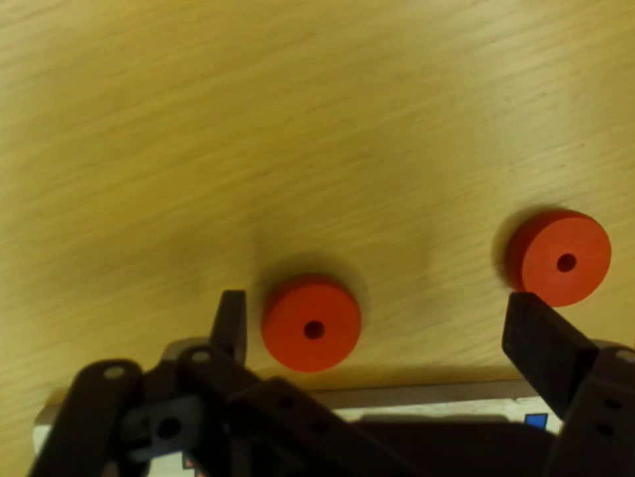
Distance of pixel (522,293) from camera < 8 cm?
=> no
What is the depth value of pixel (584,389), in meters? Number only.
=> 0.099
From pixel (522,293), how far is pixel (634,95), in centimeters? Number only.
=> 9.0
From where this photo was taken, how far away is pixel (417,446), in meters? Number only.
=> 0.089
